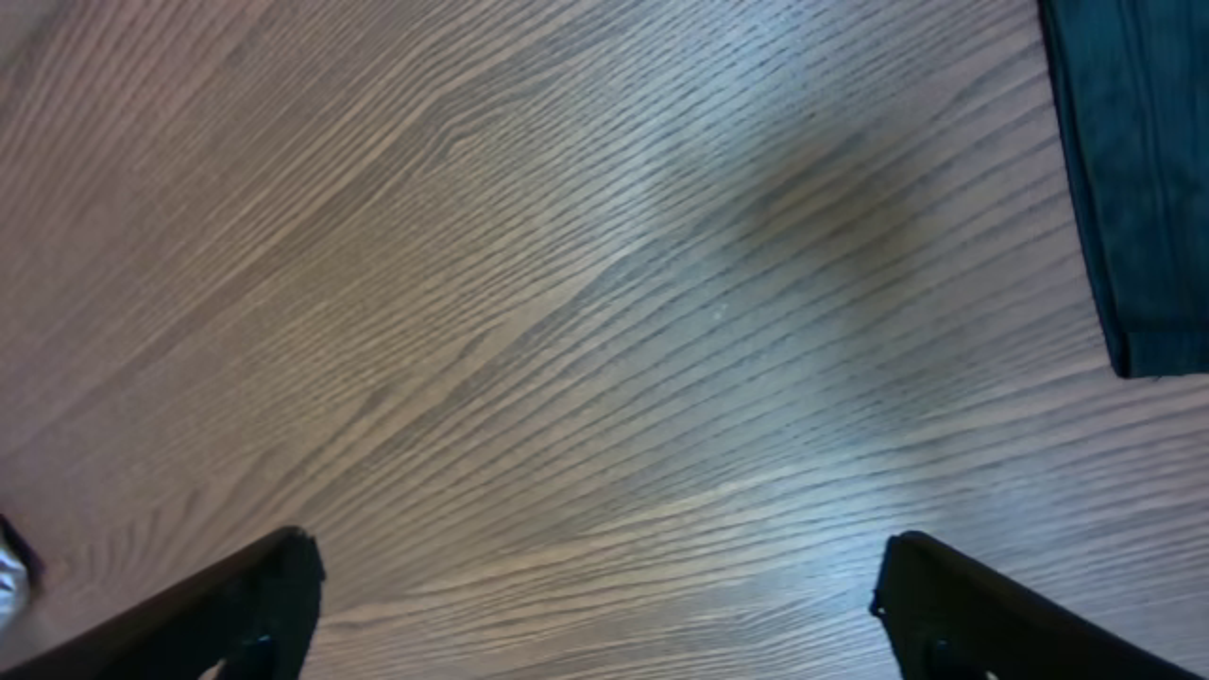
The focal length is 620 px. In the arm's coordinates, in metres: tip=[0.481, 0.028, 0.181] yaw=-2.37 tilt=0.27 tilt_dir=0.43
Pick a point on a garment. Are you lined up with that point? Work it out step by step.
Garment: at (1126, 46)
Spot straight below the gripper: (713, 279)
Gap right in the picture ≈ 0.128 m
Gap up in the picture ≈ 0.089 m
Picture right, in the arm's axes = (cos(yaw), sin(yaw)) = (cos(-2.37), sin(-2.37)) = (-0.717, -0.697)
Picture up, in the arm's axes = (-sin(yaw), cos(yaw)) = (0.697, -0.717)
Move = gap right × picture right + gap up × picture up = 0.128 × (-0.717, -0.697) + 0.089 × (0.697, -0.717) = (-0.030, -0.153) m
Goal = tip + move = (0.481, 0.028) + (-0.030, -0.153) = (0.451, -0.125) m
Distance to move = √((-0.030)² + (-0.153)²) = 0.156 m
Lined up (within 0.02 m)? 0.156 ≥ 0.02, so no
